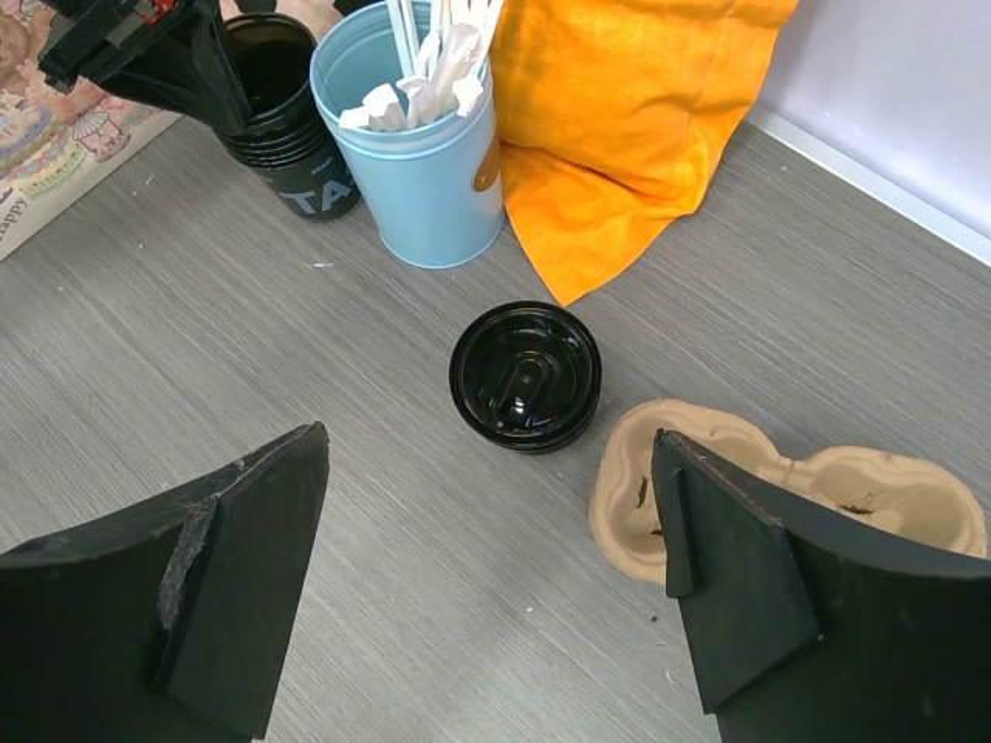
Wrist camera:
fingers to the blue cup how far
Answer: 273 mm
